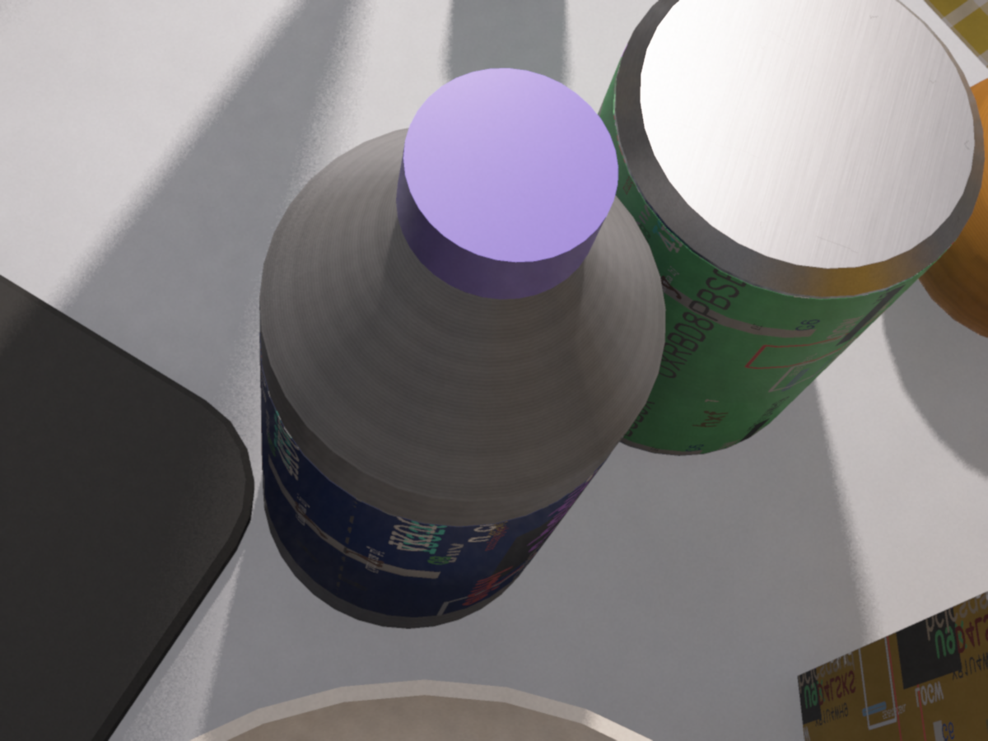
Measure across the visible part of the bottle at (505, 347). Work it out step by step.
Physical size ~ 6.8 cm
Edges: (259, 352), (663, 344)
Size in pixels = sqrt((663 - 259)**2 + (352 - 344)**2) = 404 px
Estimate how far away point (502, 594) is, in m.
0.35
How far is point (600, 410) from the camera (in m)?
0.24
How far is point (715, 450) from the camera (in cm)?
36.6
